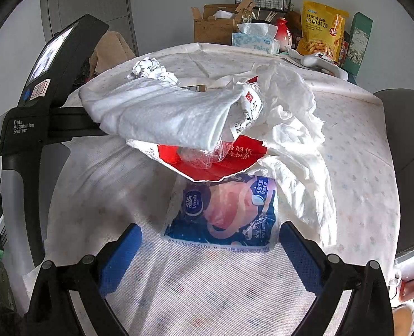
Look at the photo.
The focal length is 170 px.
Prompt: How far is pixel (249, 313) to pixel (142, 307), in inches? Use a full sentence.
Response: The distance separating pixel (249, 313) and pixel (142, 307) is roughly 3.0 inches.

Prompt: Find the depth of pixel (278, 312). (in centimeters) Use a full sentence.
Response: From where the picture was taken, pixel (278, 312) is about 7.8 centimeters away.

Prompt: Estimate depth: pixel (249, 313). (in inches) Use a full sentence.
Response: Pixel (249, 313) has a depth from the camera of 3.2 inches.

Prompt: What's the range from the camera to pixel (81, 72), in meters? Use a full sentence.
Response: The distance between the lens and pixel (81, 72) is 0.427 meters.

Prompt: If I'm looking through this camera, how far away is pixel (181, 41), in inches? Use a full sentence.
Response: The camera is separated from pixel (181, 41) by 44.0 inches.

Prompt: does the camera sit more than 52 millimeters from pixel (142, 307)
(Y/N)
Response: Y

